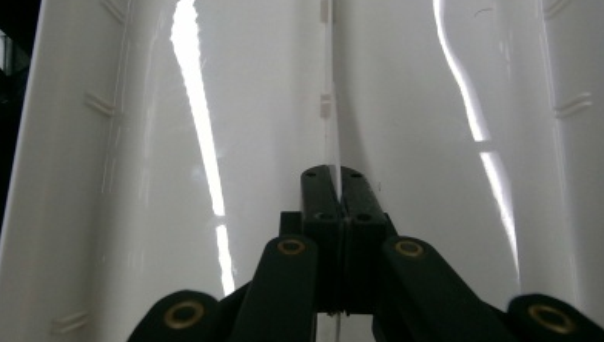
range to the point at (208, 10)	199 mm
the point at (498, 270) camera distance	163 mm
farther-by the point at (187, 164) vs the point at (561, 322)	123 mm
